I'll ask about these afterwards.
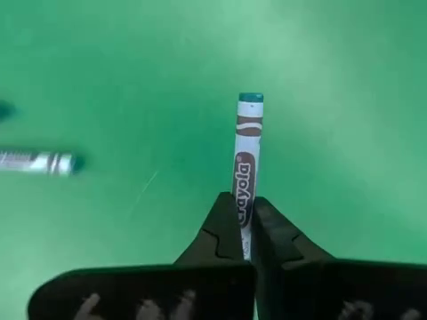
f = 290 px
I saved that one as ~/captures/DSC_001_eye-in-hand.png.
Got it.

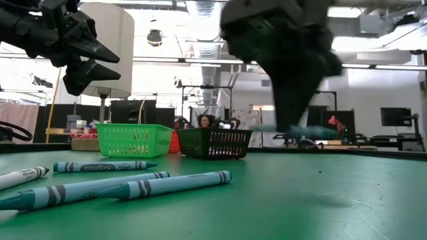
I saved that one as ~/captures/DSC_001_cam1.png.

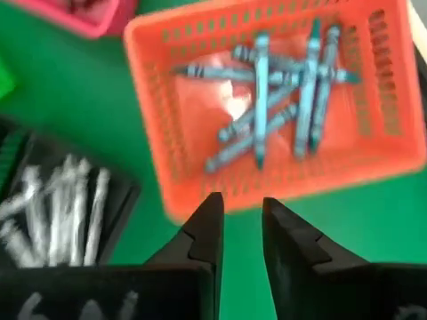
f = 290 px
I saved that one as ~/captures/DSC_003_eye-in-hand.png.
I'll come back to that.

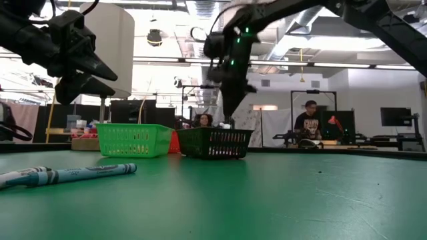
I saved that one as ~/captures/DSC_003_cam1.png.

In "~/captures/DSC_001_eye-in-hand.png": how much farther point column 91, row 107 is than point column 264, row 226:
0.074 m
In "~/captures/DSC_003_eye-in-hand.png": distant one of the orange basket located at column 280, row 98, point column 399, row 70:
the orange basket located at column 280, row 98
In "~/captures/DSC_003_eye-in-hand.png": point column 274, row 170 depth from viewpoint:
0.209 m
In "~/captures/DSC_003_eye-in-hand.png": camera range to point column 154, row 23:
0.154 m
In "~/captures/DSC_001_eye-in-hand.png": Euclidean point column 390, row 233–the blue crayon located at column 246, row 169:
0.109 m
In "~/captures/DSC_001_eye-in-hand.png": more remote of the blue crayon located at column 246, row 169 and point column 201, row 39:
point column 201, row 39
